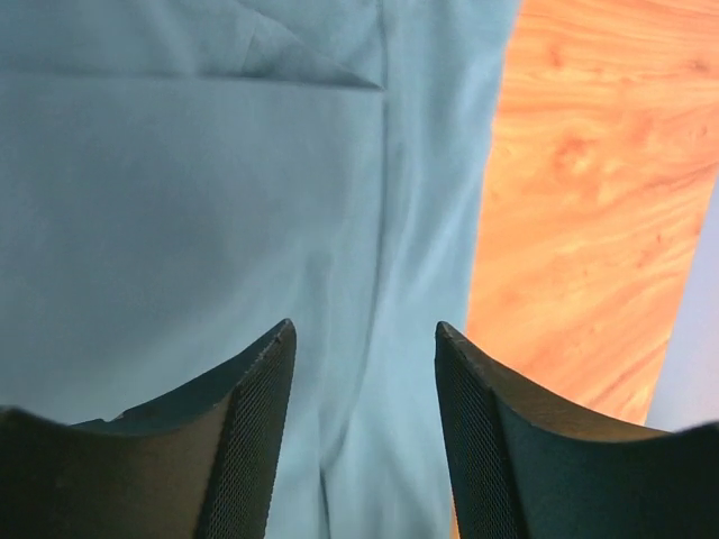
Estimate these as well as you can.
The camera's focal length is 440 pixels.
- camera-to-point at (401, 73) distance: 20 cm.
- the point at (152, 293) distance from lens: 16 cm.
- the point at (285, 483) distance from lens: 21 cm.
